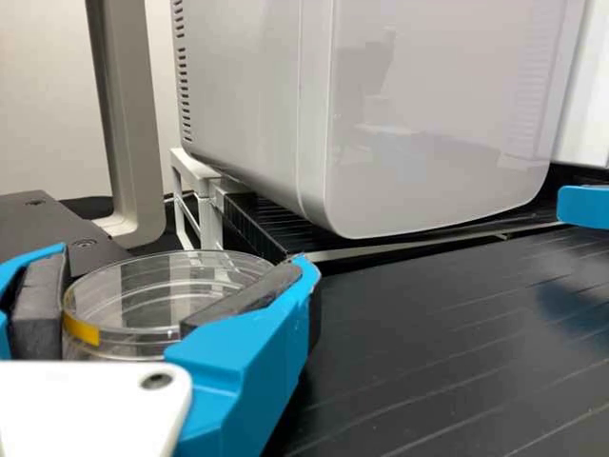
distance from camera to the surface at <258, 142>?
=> around 33.8 cm
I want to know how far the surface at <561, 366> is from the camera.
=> around 18.2 cm
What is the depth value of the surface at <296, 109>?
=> around 28.0 cm
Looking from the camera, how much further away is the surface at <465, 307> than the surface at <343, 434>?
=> around 8.2 cm
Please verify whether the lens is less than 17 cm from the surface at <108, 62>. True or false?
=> false
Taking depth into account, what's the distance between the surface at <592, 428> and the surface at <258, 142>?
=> around 27.0 cm
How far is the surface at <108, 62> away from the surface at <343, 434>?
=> around 25.1 cm
